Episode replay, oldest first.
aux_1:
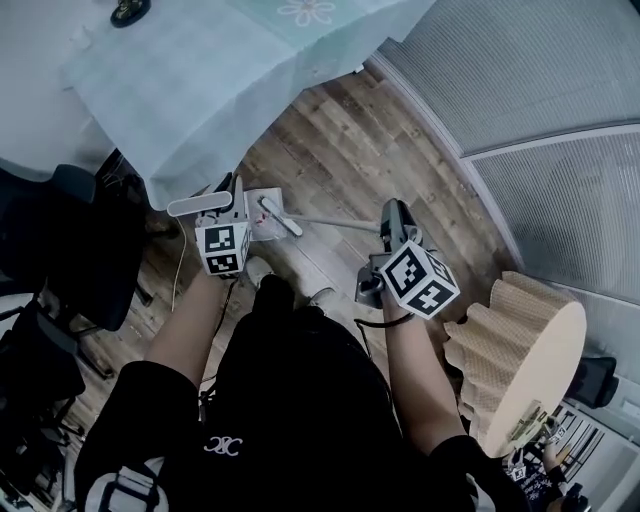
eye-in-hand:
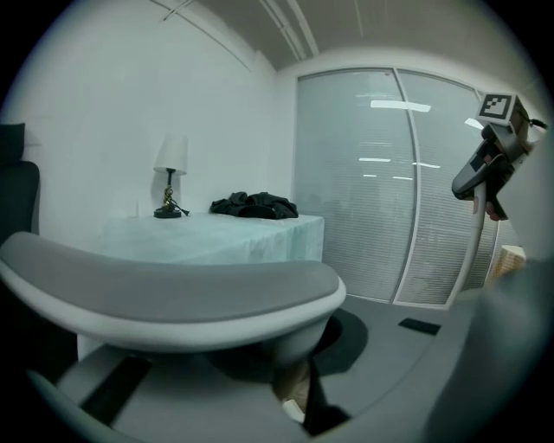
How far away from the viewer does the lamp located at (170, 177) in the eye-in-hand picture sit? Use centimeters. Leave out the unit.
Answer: 48
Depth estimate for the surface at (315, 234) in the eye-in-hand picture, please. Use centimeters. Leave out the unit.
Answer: 86
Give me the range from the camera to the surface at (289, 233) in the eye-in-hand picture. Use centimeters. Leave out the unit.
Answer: 46
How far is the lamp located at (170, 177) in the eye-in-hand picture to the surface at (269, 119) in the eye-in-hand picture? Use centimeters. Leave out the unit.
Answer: 119
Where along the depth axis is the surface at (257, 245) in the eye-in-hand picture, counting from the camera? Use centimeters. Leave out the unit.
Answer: 30
